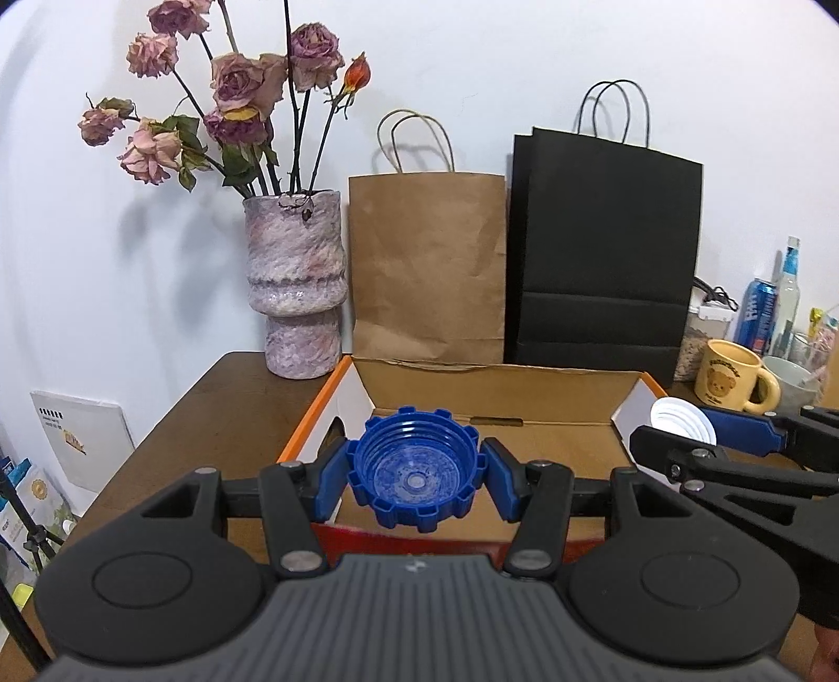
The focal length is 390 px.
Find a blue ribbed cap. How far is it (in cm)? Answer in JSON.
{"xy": [416, 469], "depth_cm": 14.2}
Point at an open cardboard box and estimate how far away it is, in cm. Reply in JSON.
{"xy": [525, 392], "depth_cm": 40.4}
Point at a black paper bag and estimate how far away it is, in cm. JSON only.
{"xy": [602, 257], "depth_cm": 43.1}
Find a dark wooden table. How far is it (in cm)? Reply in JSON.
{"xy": [220, 400], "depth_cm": 45.0}
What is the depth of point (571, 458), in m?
0.359
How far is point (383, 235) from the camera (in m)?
0.492
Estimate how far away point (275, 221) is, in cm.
40.9
